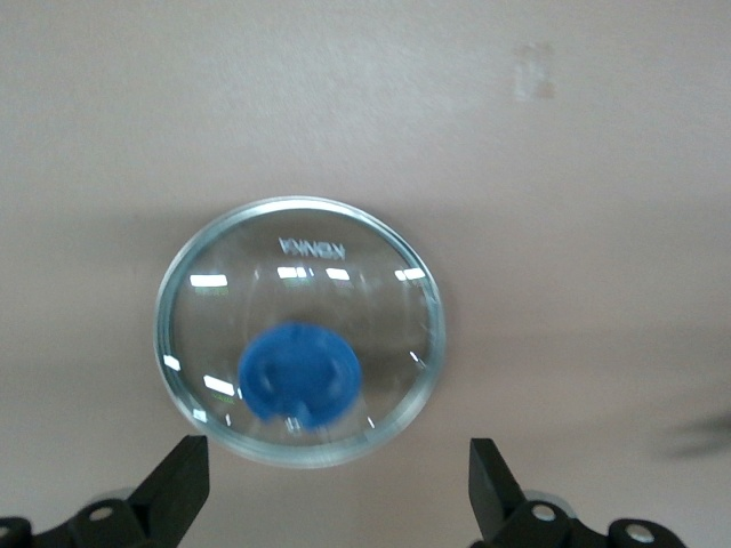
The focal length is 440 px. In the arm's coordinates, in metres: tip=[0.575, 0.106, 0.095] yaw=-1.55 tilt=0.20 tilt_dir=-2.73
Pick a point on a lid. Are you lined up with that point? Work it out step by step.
Lid: pixel (300, 331)
Going straight down, the gripper lands at: (338, 371)
Offset right in the picture ~ -0.018 m
Offset up in the picture ~ 0.022 m
Picture right, in the arm's axes = (cos(yaw), sin(yaw)) = (cos(-1.55), sin(-1.55)) = (0.021, -1.000)
Picture up, in the arm's axes = (-sin(yaw), cos(yaw)) = (1.000, 0.021)
Move = offset right * picture right + offset up * picture up = -0.018 * (0.021, -1.000) + 0.022 * (1.000, 0.021) = (0.022, 0.018) m
Goal = tip + move = (0.575, 0.106) + (0.022, 0.018) = (0.597, 0.124) m
Distance to move = sqrt(0.022**2 + 0.018**2) = 0.028 m
Lined up (within 0.02 m)? 0.028 >= 0.02, so no
